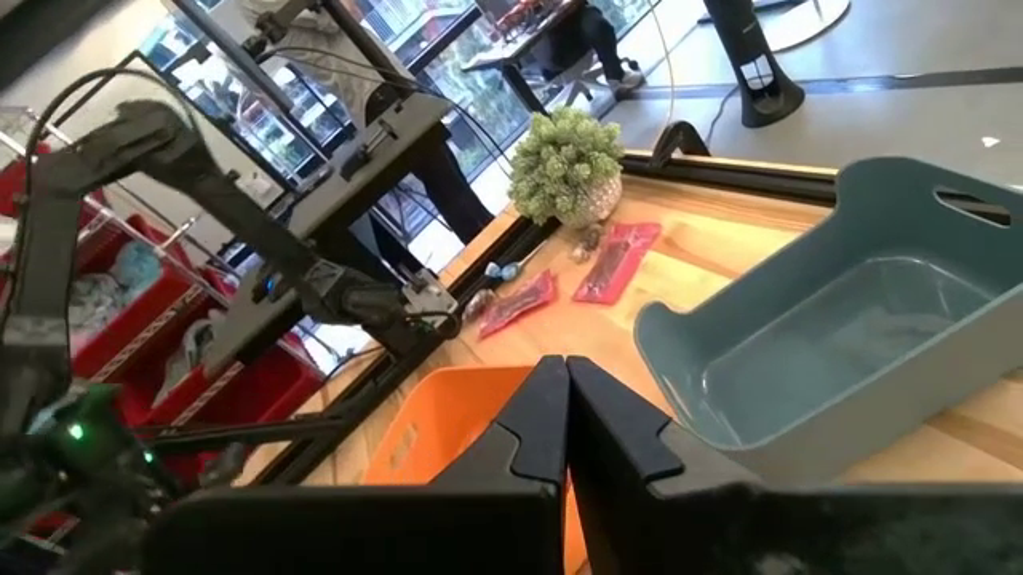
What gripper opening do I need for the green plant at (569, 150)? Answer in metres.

0.110

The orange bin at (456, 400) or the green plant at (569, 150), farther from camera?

green plant

